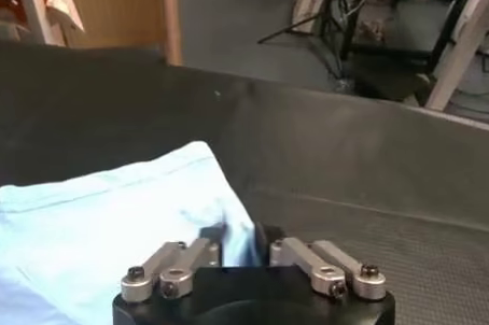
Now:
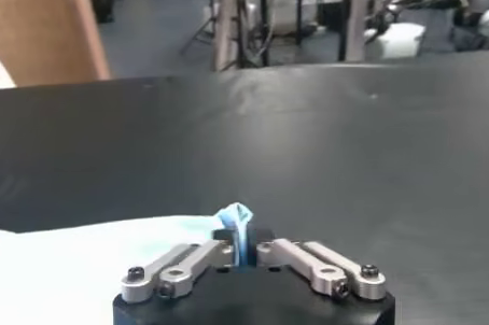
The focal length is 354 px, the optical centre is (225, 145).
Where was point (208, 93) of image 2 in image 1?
[302, 132]
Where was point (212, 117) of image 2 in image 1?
[304, 196]
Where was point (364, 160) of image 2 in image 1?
out of view
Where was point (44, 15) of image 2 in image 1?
out of view
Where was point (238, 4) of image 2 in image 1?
out of view
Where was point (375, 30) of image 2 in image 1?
out of view
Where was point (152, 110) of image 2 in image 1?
[216, 146]
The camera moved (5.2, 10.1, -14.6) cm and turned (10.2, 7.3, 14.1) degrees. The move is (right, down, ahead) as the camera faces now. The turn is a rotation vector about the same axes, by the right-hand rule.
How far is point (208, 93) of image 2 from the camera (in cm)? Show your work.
Match in image 1: (302, 132)
Lens distortion: small
Corrected for the turn = (302, 132) rotated by (-10.2, -7.3, -14.1) degrees = (259, 182)
Shift in y = 182 - 93 = 89 px
Pixels from centre = 182 - 145 = 37 px
Depth = (focal length * move down - pixels from centre * move ahead) / shift = (354 * 10.1 - 37 * (-14.6)) / 89 = (3575.4 - (-540.2)) / 89 = 4115.6 / 89 = 46.2 cm
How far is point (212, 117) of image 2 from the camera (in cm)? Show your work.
Match in image 1: (304, 196)
Lens distortion: small
Corrected for the turn = (304, 196) rotated by (-10.2, -7.3, -14.1) degrees = (278, 244)
Shift in y = 244 - 117 = 127 px
Pixels from centre = 244 - 145 = 99 px
Depth = (focal length * move down - pixels from centre * move ahead) / shift = (354 * 10.1 - 99 * (-14.6)) / 127 = (3575.4 - (-1445.4)) / 127 = 5020.8 / 127 = 39.5 cm
